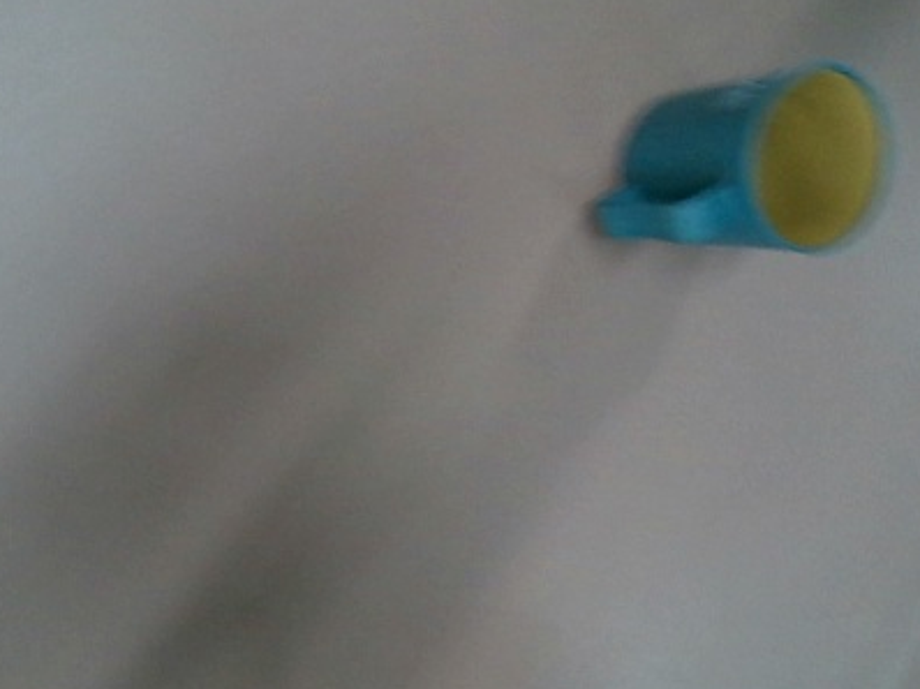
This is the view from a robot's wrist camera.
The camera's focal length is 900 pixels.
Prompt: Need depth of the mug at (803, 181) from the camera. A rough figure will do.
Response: The mug at (803, 181) sits 42 cm from the camera.

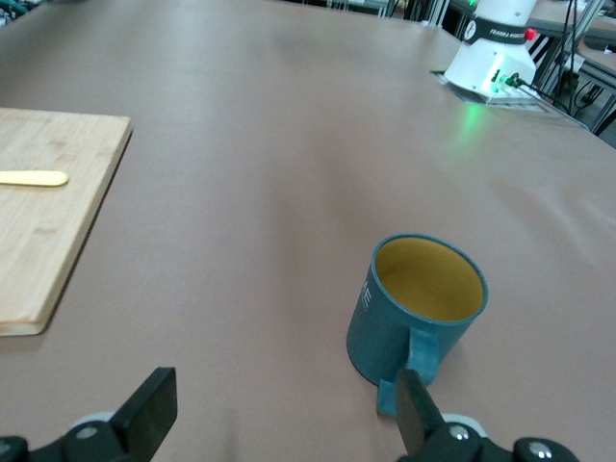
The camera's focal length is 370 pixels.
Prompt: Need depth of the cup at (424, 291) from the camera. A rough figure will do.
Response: The cup at (424, 291) sits 29 cm from the camera.

